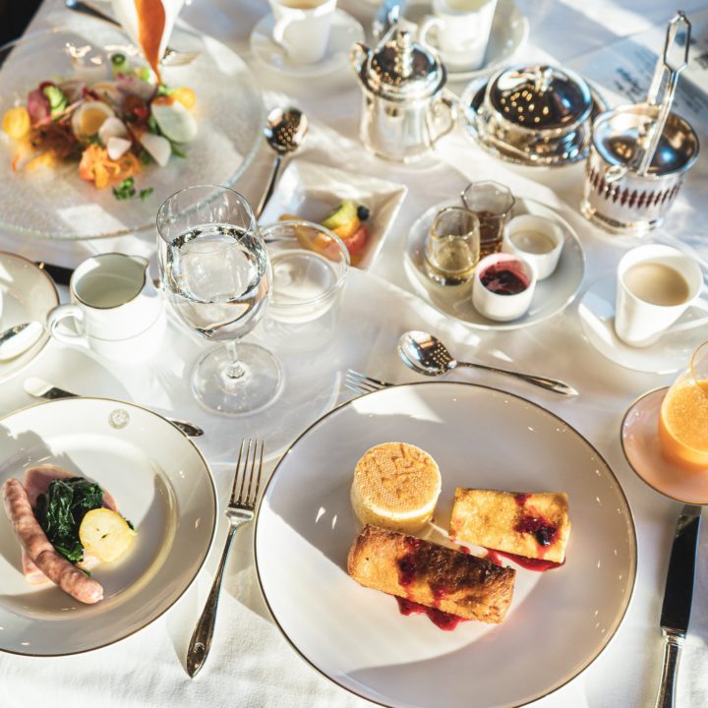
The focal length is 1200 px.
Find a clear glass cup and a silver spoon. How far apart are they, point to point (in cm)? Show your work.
Clear glass cup: pixel (218, 293), depth ≈ 88.5 cm
Silver spoon: pixel (443, 362), depth ≈ 95.7 cm
Difference across the image ≈ 17.9 cm
Depth difference = 95.7 - 88.5 = 7.2 cm
Distance = sqrt(difference across the image^2 + depth difference^2) = sqrt(17.9^2 + 7.2^2) = 19.3 cm
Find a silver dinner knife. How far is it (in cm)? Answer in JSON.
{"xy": [58, 392], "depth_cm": 94.6}
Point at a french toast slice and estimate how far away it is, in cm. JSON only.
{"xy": [432, 574], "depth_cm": 83.3}
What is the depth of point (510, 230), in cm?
100.0
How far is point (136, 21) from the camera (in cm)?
100.6
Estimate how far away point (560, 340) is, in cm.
97.7
